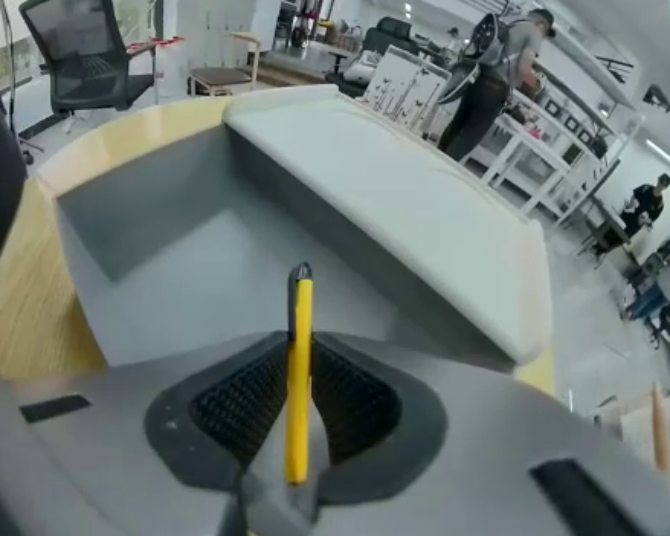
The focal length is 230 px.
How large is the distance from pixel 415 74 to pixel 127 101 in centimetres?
122.0

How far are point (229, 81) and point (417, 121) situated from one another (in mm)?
1446

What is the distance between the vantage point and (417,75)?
23.6 cm

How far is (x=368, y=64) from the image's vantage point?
1.437 metres

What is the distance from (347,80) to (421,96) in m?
1.975

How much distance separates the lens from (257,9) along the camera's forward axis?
1.611 meters

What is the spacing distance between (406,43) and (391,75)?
228.0 centimetres

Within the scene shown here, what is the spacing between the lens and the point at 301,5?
2.499m

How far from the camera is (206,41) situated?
145.0cm

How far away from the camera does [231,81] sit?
41.05 inches

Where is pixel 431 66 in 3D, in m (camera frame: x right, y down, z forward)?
(0.137, -0.248, 0.220)

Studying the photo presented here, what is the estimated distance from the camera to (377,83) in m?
0.261

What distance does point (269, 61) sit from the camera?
84.91 inches

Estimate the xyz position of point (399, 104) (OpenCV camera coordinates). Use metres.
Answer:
(0.098, -0.220, 0.267)

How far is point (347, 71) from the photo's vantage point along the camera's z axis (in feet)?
5.060

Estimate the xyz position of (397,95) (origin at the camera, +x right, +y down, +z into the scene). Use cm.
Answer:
(9.6, -23.2, 26.1)
